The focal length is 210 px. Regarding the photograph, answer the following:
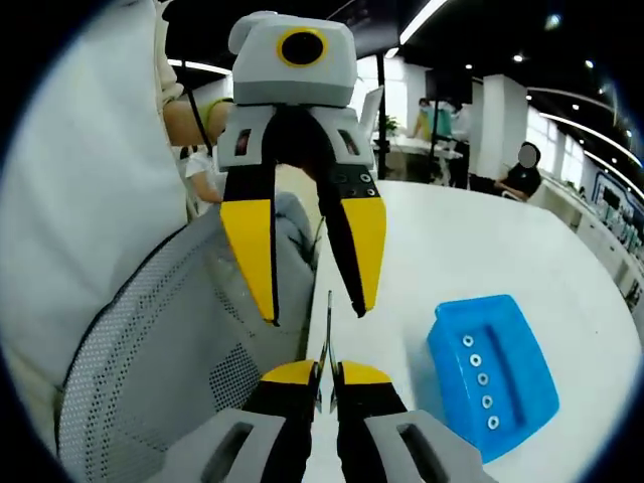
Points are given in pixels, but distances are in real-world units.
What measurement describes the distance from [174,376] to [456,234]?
20.38 inches

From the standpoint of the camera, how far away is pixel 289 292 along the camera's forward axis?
0.27m

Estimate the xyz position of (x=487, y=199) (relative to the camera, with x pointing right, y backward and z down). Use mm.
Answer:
(598, -594, -214)

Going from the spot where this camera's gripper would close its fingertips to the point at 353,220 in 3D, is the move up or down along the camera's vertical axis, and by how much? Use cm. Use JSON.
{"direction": "up", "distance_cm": 7.8}

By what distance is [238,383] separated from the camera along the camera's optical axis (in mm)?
189

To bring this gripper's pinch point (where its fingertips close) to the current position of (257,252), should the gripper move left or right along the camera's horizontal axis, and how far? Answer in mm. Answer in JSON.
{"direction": "left", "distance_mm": 30}

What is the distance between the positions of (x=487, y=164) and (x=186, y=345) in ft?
13.50

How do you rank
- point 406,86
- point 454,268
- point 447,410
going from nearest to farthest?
point 447,410 → point 454,268 → point 406,86

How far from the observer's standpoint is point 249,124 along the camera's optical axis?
98 mm

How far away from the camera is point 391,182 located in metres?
0.67

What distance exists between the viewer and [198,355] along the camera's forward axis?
172 mm

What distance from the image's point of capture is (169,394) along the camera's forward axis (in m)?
0.11

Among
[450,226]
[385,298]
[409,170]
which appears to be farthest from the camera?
[409,170]

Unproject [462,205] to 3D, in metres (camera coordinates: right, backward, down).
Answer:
(0.412, -0.530, -0.157)

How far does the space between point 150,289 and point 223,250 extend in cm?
9.6

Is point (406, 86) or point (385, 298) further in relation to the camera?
point (406, 86)

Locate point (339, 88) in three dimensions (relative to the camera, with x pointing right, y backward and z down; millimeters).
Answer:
(9, -103, -108)

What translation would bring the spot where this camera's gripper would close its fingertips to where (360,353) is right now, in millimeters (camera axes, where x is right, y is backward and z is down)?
(34, -84, 41)

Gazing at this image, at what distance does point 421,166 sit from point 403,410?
8.090ft

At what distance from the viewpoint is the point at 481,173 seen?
280.3 centimetres

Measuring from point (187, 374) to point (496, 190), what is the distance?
7.515 feet

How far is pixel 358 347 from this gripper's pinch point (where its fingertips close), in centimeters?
10.2

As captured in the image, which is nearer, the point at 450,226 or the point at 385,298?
the point at 385,298

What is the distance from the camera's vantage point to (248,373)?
20.1 centimetres

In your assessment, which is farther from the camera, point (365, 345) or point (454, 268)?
point (454, 268)

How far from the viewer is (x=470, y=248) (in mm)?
358

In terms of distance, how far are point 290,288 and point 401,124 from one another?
403.1 centimetres
